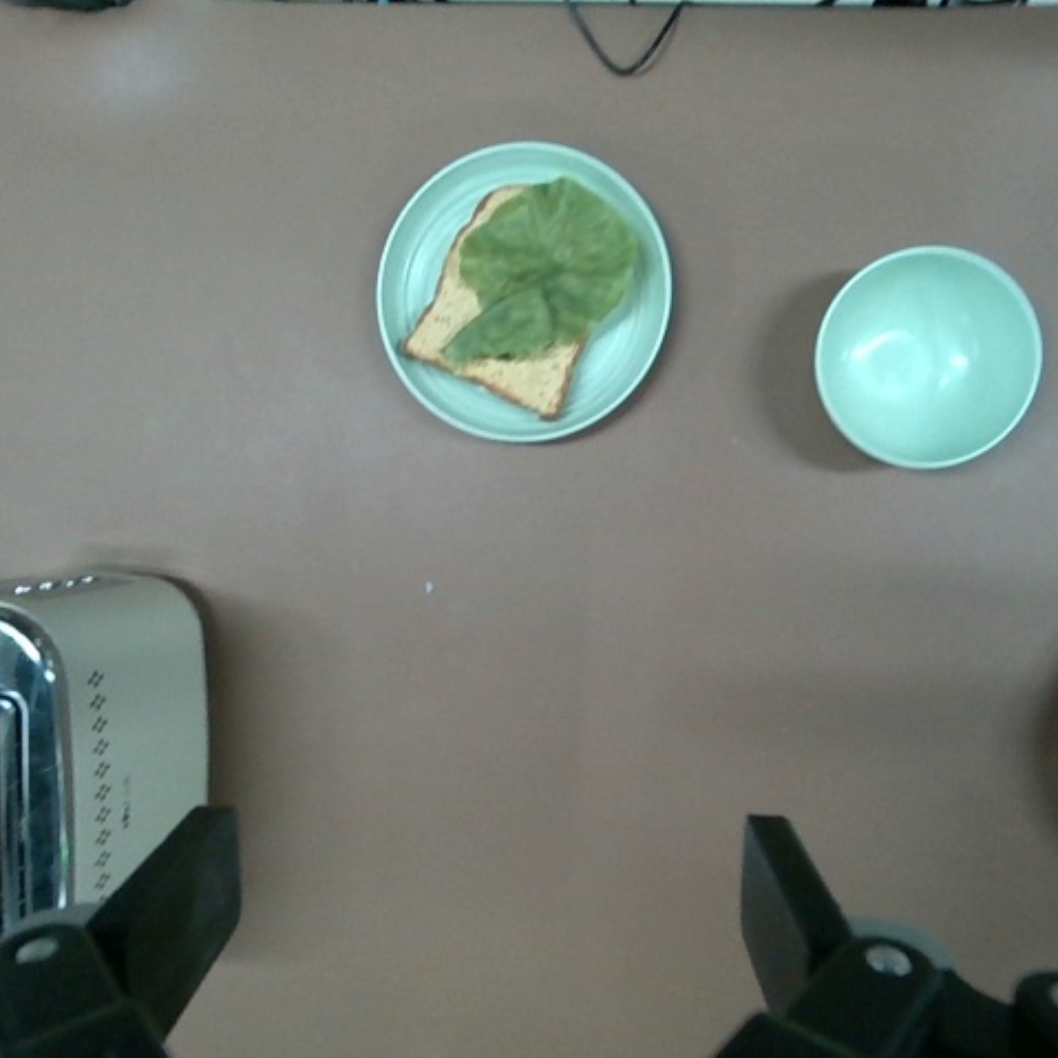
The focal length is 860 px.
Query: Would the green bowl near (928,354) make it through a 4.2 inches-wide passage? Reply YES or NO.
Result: NO
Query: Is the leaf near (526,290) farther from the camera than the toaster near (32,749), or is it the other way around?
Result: The leaf is further.
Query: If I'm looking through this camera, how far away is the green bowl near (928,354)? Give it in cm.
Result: Estimated at 56.0 centimeters.
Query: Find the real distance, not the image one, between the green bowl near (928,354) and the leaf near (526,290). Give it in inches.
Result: Around 10.5 inches, point to point.
